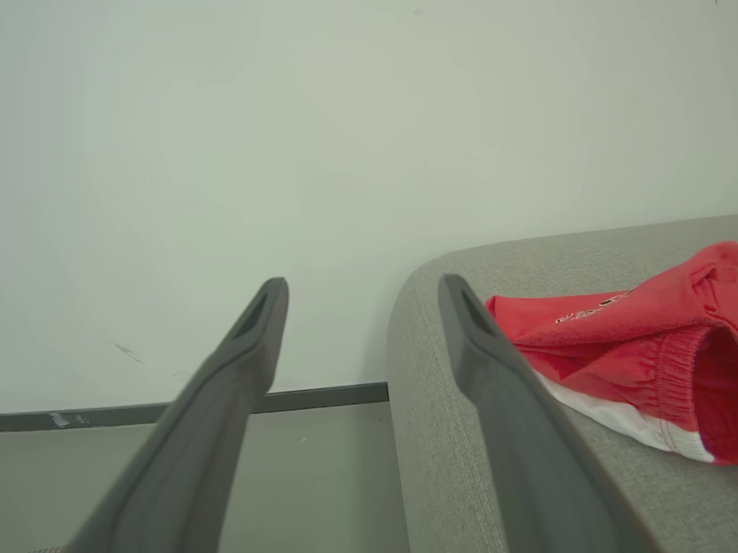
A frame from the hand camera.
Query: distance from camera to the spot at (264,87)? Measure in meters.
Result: 0.412 m
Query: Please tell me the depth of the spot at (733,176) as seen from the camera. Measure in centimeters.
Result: 49.4 cm
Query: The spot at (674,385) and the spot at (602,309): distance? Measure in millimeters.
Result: 52 mm
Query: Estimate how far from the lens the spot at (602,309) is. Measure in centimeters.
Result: 23.0 cm
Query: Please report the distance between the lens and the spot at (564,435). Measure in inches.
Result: 2.5 in
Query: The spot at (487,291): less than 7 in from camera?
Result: nope
